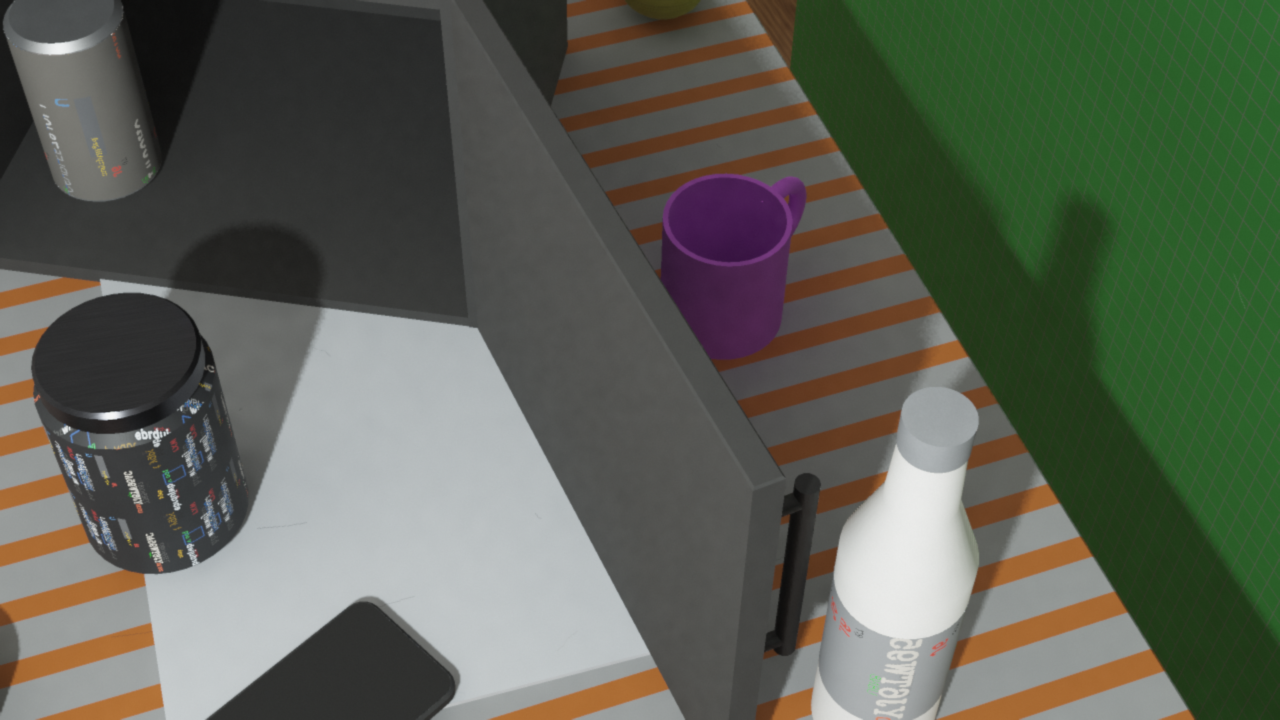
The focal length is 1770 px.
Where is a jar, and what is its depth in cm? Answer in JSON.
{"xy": [140, 431], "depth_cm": 82.1}
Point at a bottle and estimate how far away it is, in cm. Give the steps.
Pixel: (903, 573)
Edge pixels: (839, 546), (976, 571)
Size in the image = √((976 − 839)² + (571 − 546)²) = 139 px
Actual size ≈ 5.8 cm
Depth = focal length × actual size / size in the image = 1770 × 5.8 / 139 = 73.9 cm
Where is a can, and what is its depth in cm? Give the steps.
Pixel: (85, 95)
Edge pixels: (30, 109), (141, 80)
Size in the image = √((141 − 30)² + (109 − 80)²) = 115 px
Actual size ≈ 6.4 cm
Depth = focal length × actual size / size in the image = 1770 × 6.4 / 115 = 98.5 cm
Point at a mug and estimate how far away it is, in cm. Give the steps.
Pixel: (730, 232)
Edge pixels: (728, 358), (735, 174)
Size in the image = √((735 − 728)² + (358 − 174)²) = 184 px
Actual size ≈ 10.4 cm
Depth = focal length × actual size / size in the image = 1770 × 10.4 / 184 = 100.0 cm
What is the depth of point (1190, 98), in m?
1.061
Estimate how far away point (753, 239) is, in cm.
102.4
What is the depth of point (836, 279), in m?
1.050
